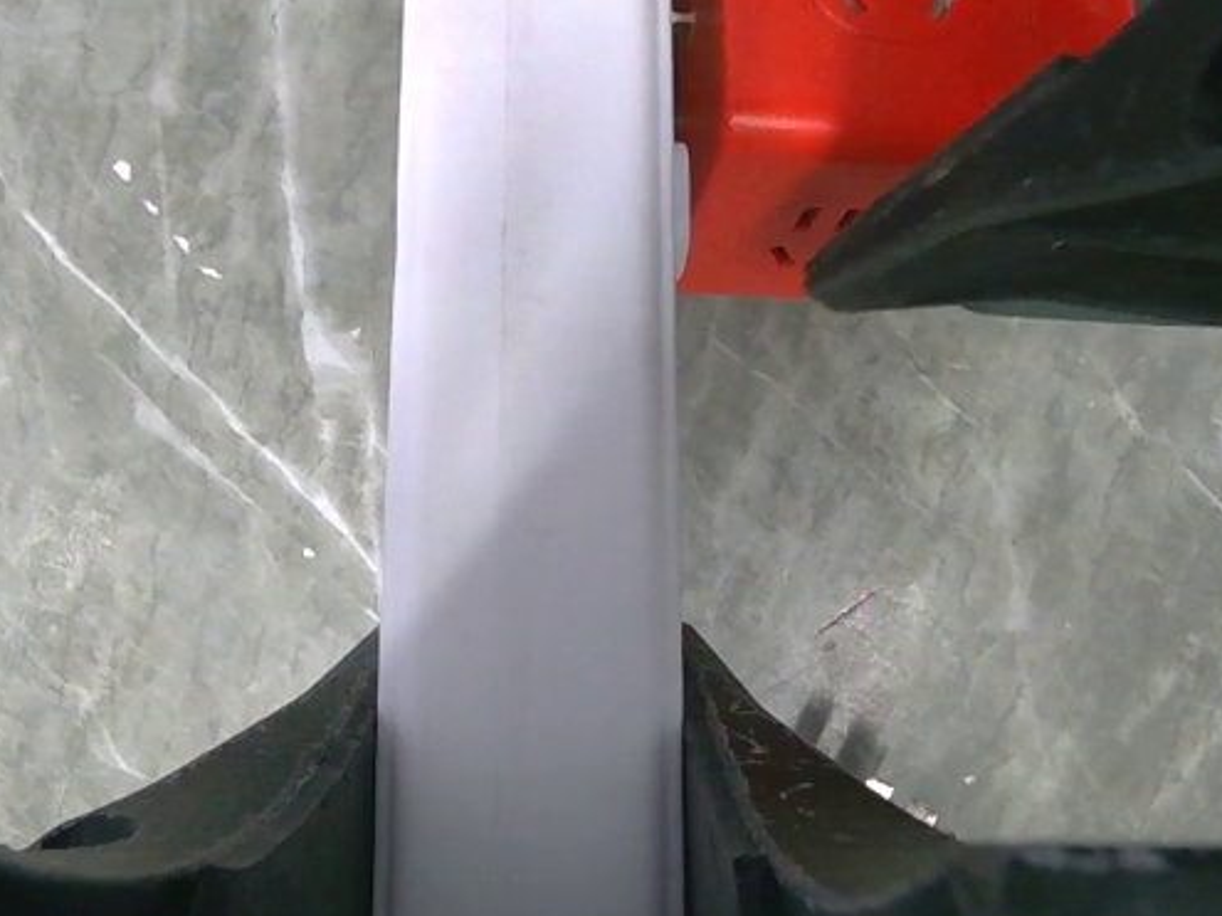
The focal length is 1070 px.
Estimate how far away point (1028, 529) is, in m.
0.247
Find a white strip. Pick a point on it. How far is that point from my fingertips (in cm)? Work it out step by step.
Where the fingertips would meet: pixel (550, 640), depth ≈ 14.9 cm
White strip: pixel (532, 537), depth ≈ 10.5 cm
Forward = object depth − fingertip depth = 10.5 − 14.9 = -4.4 cm
Right of the fingertips ≈ 0.0 cm
Down from the fingertips ≈ -1.5 cm
Distance = √(forward² + right² + down²) = √((-4.4)² + 0.0² + (-1.5)²) = 4.6 cm
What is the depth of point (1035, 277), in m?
0.129
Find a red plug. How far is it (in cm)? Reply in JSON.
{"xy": [897, 90], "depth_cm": 14.1}
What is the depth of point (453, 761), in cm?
10.2
